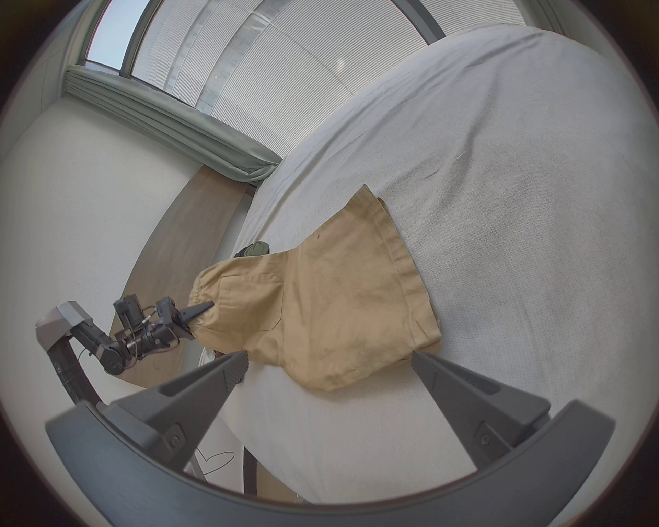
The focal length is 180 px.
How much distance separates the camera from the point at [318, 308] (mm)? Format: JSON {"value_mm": 262}
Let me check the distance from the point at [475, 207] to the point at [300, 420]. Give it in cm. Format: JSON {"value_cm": 35.1}
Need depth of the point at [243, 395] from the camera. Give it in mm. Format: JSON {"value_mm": 330}
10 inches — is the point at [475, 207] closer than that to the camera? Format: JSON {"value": true}
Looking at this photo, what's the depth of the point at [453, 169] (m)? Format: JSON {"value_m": 0.186}
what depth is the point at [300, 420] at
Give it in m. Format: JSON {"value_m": 0.204}
